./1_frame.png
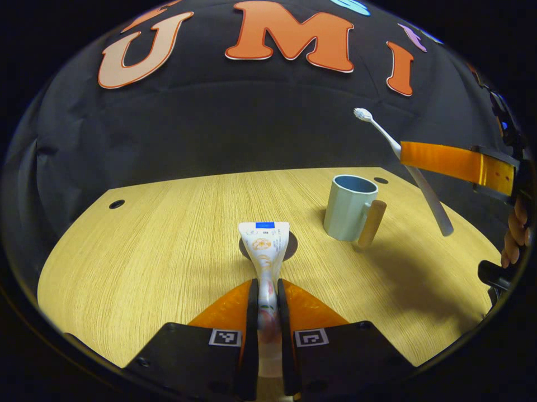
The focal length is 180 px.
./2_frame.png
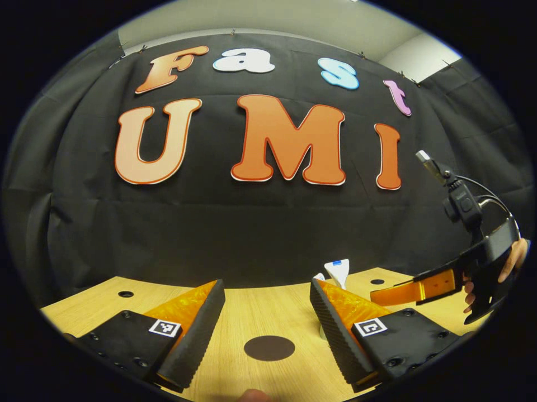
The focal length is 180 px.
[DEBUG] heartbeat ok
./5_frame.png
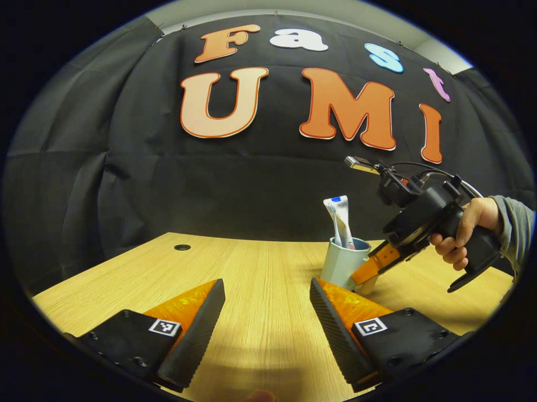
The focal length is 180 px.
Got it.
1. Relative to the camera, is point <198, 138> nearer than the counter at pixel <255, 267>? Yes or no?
no
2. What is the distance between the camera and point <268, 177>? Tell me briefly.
Looks like 55.6 centimeters.
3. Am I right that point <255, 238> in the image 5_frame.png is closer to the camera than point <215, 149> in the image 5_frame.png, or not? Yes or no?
no
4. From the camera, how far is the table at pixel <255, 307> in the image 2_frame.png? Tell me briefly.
Roughly 43.8 centimeters.
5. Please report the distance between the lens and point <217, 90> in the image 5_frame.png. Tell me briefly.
Approximately 46.5 centimeters.
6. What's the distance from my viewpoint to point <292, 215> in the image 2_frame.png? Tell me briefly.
Its depth is about 54.7 centimeters.
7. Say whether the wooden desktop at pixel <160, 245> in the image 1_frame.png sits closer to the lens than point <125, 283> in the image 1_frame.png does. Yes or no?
no
